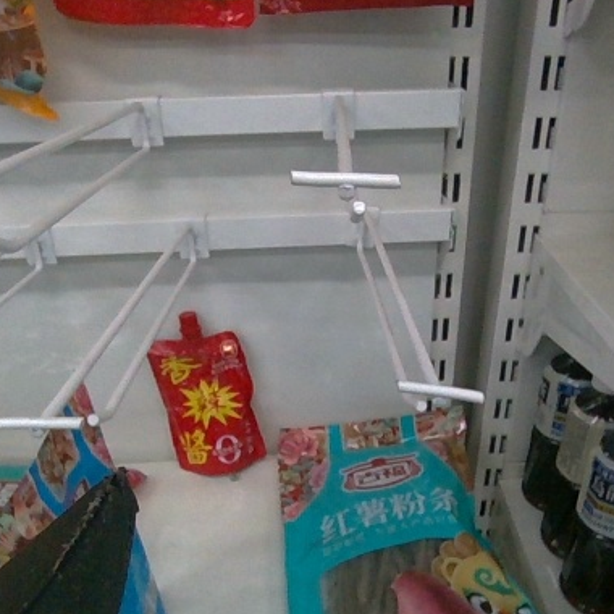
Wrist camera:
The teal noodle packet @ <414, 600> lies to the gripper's right.
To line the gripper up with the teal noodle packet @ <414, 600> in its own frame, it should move 5cm right and 33cm down.
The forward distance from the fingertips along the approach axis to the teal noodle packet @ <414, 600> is 25cm.
